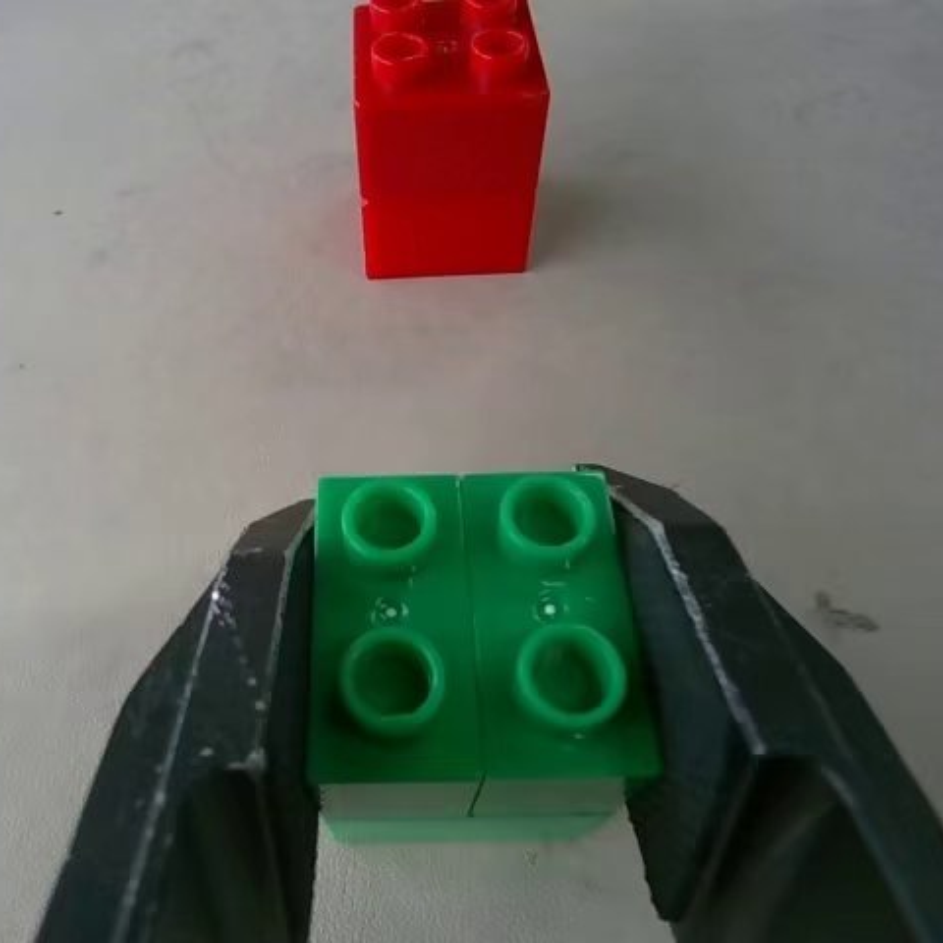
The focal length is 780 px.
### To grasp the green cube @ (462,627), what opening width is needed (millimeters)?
32

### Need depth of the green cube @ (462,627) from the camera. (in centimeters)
7.8

